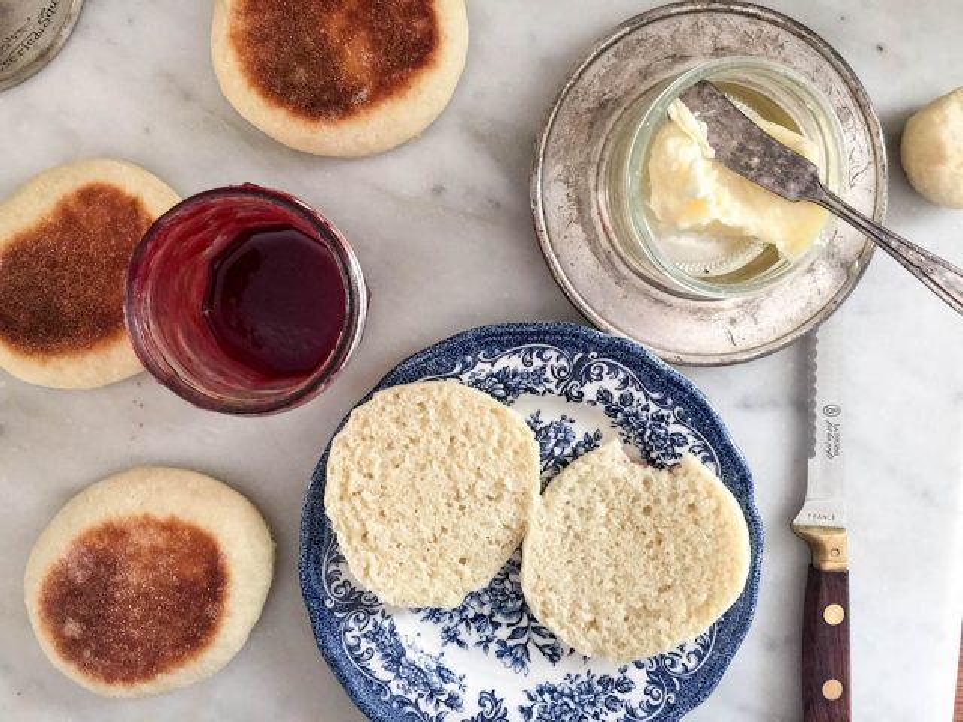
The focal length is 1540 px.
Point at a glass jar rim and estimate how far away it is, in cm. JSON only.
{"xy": [656, 122], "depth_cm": 51.6}
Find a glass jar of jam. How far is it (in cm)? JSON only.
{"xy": [246, 301], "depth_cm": 53.0}
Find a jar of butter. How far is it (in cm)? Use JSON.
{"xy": [712, 199], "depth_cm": 51.5}
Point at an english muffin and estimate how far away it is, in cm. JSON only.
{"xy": [148, 579], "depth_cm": 56.6}
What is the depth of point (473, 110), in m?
0.576
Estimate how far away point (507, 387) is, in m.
0.549
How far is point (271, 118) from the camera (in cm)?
55.6
